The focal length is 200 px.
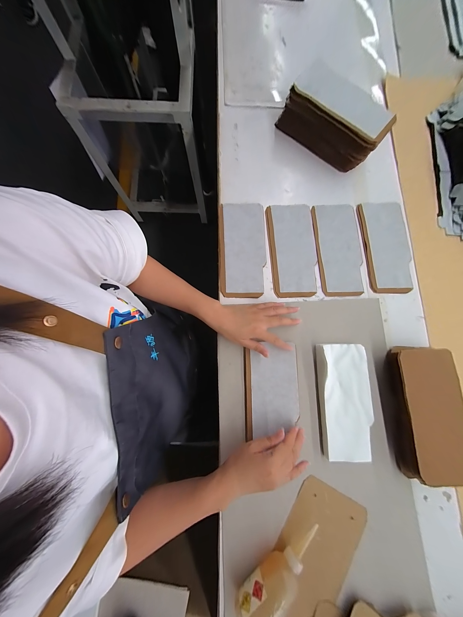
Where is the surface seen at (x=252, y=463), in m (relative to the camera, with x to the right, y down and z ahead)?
(0.034, 0.247, 0.311)

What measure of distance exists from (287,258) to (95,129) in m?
0.82

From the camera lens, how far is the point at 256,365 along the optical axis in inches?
15.86

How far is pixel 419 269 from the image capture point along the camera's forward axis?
0.45 m

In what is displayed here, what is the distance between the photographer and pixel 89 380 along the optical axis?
217 millimetres

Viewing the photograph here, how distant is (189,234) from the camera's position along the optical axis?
46.93 inches

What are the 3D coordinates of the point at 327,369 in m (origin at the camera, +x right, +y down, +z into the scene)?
(0.190, 0.121, 0.387)

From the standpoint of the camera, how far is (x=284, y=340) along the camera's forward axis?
1.353 ft

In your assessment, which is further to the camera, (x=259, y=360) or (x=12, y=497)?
(x=259, y=360)

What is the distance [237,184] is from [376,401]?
0.60m

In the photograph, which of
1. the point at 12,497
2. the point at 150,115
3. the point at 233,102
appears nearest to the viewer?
the point at 12,497

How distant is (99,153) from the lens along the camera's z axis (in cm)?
76.9

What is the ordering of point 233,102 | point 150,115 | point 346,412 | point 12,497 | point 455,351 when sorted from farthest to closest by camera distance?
1. point 150,115
2. point 233,102
3. point 455,351
4. point 346,412
5. point 12,497

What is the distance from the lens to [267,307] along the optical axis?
0.41 metres

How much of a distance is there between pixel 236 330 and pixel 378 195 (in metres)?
0.48

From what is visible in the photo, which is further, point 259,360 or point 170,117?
point 170,117

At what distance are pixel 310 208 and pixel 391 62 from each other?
66.2 centimetres

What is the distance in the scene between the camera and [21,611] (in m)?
0.16

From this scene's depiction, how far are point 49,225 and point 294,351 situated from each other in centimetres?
41.4

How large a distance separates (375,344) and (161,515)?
1.643ft

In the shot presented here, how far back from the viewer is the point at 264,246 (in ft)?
1.48

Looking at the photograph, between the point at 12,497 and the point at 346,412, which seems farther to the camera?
the point at 346,412

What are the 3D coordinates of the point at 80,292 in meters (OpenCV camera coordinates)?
(-0.160, -0.017, 0.207)
